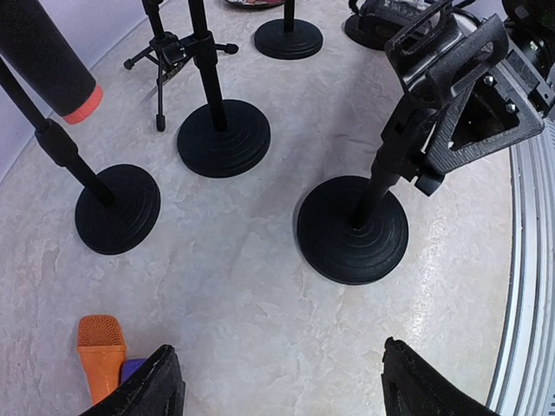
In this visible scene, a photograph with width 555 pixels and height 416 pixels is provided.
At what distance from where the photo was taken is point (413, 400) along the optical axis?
6.8 cm

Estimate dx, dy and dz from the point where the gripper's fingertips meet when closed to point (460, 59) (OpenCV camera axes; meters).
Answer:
(0.073, -0.112, 0.006)

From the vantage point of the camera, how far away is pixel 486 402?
0.22 metres

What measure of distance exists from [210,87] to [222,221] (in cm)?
13.6

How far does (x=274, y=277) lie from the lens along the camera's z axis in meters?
0.29

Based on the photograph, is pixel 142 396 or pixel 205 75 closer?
pixel 142 396

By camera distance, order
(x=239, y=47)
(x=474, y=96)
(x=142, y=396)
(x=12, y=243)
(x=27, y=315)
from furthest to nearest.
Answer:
(x=239, y=47) > (x=12, y=243) > (x=27, y=315) > (x=474, y=96) > (x=142, y=396)

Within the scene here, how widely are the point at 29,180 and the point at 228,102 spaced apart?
31.4 centimetres

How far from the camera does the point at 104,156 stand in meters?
0.35

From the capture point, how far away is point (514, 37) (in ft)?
0.48

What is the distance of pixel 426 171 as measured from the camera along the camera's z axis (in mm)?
165

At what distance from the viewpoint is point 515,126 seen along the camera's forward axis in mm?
140

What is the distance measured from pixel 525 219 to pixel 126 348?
47.8cm

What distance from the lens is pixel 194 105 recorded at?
389mm

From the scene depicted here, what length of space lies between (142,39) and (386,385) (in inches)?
24.35

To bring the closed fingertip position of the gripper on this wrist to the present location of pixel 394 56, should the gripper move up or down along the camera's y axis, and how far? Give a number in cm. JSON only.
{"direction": "up", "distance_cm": 11.7}

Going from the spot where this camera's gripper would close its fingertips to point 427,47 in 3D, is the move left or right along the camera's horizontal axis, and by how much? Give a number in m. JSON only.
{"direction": "right", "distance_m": 0.061}

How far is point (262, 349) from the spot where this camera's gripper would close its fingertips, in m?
0.18

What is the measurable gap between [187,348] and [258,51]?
42.5cm

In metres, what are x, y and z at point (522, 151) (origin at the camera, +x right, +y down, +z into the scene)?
(0.369, -0.087, 0.355)

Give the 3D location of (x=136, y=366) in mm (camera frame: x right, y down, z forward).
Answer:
(-117, 129, 211)

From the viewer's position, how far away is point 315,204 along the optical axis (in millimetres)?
306

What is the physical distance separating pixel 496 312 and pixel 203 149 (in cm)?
37.3

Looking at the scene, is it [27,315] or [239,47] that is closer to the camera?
[27,315]

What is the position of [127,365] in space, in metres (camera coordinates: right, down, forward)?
(-0.128, 0.132, 0.213)

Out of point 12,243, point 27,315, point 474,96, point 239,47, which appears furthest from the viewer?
point 239,47
